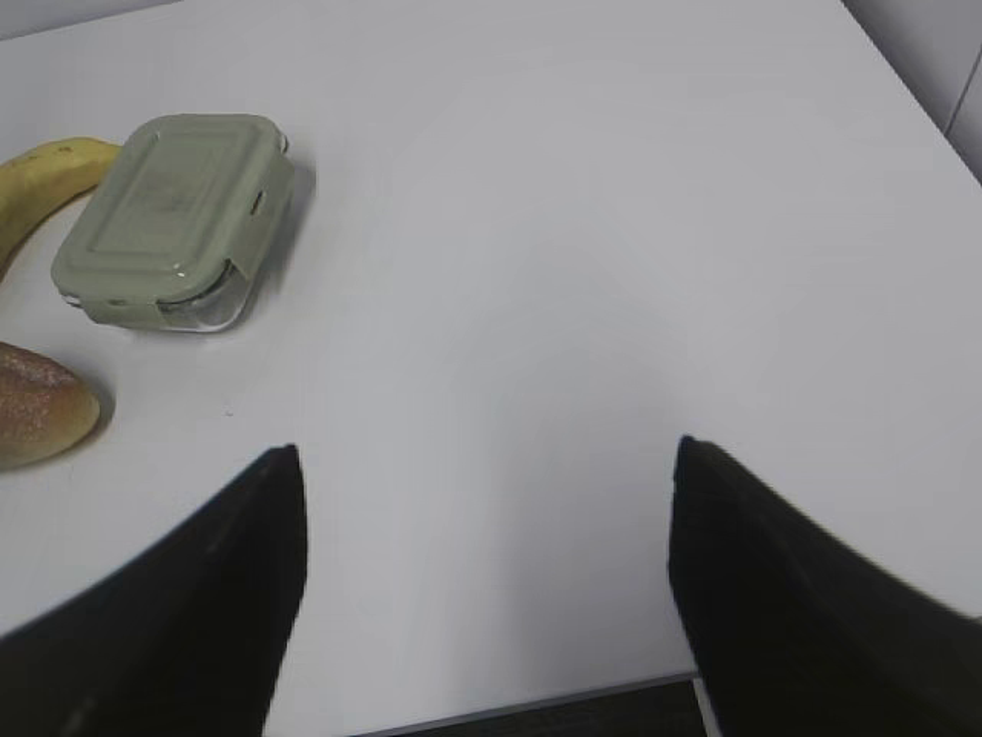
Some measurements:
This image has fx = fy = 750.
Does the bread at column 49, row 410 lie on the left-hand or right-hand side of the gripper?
It's left for the bread at column 49, row 410.

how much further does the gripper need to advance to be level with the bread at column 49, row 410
Something like 23.1 cm.

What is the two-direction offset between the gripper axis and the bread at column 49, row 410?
Go 21.1 cm to the left and 11.2 cm down.

